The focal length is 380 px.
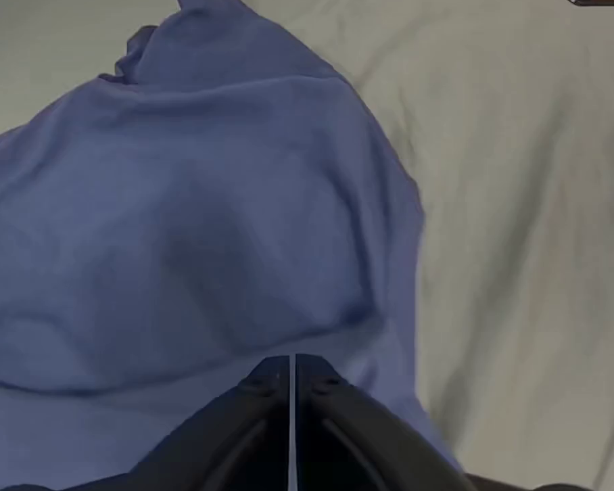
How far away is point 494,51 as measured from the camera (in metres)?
0.29

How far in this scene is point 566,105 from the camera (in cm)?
25.1

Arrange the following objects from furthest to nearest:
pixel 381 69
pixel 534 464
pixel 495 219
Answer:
pixel 381 69, pixel 495 219, pixel 534 464

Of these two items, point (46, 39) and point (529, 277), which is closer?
point (529, 277)

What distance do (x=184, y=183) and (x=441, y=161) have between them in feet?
0.55

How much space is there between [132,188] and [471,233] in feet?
0.72

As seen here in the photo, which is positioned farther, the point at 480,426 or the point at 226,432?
the point at 480,426

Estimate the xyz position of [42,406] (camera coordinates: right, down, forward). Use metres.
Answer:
(-0.161, 0.105, 0.188)

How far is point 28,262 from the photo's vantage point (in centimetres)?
22.9

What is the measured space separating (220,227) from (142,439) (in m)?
0.13

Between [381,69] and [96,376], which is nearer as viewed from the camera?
[96,376]

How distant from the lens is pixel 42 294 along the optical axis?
0.22m

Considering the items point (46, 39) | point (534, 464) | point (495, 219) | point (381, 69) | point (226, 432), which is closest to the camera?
point (226, 432)

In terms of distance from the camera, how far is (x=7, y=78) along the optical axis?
1.247 ft

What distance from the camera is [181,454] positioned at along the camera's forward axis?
6.5 centimetres

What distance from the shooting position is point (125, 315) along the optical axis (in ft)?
0.68

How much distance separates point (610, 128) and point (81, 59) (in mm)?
540

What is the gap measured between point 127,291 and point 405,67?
26.5 centimetres

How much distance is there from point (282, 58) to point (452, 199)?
0.17m

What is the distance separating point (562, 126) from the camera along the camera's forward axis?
243mm

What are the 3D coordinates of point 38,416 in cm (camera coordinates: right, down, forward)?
(-16.2, 11.1, 18.5)

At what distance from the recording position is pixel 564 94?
25.7 centimetres

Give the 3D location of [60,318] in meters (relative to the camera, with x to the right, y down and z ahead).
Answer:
(-0.157, 0.051, 0.211)
